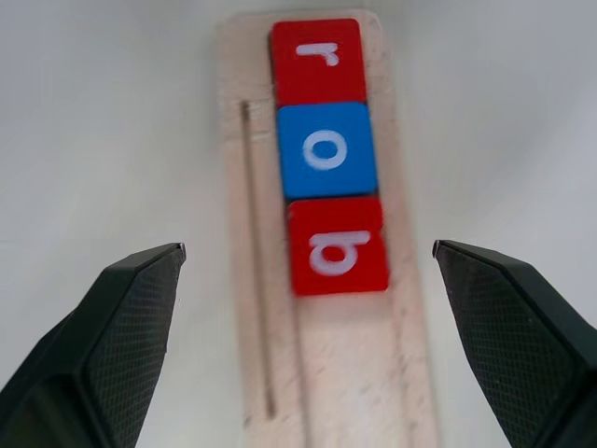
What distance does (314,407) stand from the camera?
0.394 feet

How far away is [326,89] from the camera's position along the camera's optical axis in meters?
0.13

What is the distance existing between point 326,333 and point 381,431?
37 millimetres

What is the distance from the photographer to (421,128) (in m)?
0.13

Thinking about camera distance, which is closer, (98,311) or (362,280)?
(98,311)

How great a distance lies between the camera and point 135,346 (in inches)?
2.78

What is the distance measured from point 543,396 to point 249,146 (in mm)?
105

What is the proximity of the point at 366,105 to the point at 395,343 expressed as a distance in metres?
0.08

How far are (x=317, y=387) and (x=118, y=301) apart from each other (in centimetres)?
7.8

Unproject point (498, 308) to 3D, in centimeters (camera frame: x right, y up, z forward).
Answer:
(4.1, -1.7, 7.3)

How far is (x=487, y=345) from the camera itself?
3.04 inches

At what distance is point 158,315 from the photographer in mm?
82

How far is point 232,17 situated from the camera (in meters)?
0.14

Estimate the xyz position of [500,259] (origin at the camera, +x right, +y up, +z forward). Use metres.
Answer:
(0.044, -0.008, 0.078)

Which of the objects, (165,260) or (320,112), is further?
(320,112)

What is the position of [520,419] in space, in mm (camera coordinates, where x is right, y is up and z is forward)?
(42, -36, 68)

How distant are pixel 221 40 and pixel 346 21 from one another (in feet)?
0.15

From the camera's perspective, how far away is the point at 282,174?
124 millimetres

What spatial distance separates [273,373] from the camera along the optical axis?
0.394 ft
